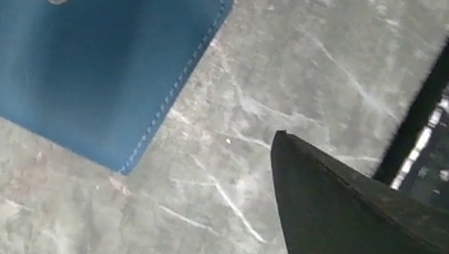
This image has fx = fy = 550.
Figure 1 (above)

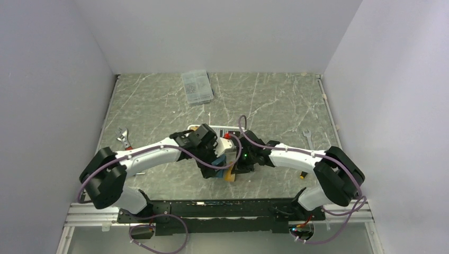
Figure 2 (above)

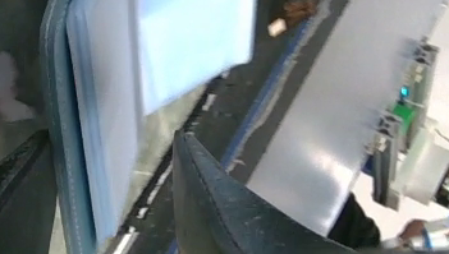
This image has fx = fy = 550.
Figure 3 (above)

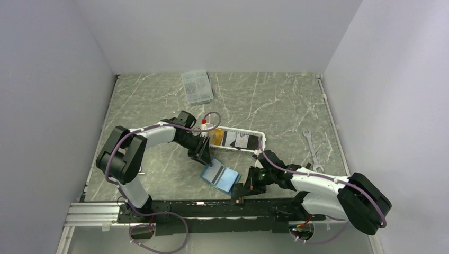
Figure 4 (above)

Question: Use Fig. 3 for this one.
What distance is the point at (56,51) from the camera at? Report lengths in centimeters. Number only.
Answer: 13.2

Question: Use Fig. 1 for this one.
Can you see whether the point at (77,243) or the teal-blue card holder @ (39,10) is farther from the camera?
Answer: point at (77,243)

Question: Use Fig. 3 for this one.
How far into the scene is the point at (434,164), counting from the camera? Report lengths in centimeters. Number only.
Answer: 106.2

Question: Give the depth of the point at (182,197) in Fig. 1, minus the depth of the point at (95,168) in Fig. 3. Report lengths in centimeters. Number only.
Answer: 6.7

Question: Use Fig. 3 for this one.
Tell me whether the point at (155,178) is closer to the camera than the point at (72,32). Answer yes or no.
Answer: no

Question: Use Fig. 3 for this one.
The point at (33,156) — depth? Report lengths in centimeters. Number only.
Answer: 11.5

